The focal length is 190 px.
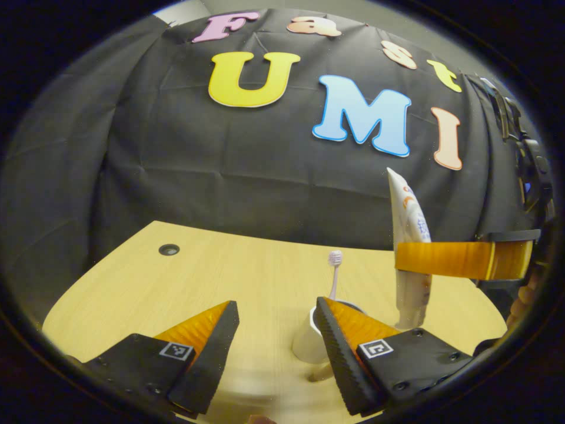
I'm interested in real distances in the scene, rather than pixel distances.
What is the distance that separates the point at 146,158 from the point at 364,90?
0.813 meters

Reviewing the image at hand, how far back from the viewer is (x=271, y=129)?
1.725 feet

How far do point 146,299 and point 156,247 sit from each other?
0.709 feet

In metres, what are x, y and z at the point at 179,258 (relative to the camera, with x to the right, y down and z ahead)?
(-0.259, 0.133, 0.413)

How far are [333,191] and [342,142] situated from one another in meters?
0.184

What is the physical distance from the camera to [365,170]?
1.846 ft

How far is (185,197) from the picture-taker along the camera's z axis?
1.910 feet

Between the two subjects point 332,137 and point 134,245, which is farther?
point 332,137

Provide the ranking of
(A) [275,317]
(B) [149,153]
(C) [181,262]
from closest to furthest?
(A) [275,317] → (C) [181,262] → (B) [149,153]

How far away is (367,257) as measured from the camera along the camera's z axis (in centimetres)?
56.7

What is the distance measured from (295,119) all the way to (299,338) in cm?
61.2

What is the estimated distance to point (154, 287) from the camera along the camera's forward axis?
29.2 centimetres

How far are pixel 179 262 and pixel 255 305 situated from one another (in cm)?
22.7

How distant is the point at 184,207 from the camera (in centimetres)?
59.3

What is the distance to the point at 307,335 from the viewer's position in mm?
195

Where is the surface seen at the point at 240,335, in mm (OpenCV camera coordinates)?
(-65, 229, 240)

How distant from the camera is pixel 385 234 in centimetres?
64.5

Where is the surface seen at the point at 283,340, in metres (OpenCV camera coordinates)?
(0.007, 0.240, 0.242)

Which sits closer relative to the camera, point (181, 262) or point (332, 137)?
point (181, 262)

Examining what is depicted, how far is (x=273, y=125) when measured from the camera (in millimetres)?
522

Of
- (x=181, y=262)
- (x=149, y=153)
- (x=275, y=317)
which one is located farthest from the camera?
(x=149, y=153)

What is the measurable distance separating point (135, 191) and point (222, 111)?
1.555 feet

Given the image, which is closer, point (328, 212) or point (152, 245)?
point (152, 245)
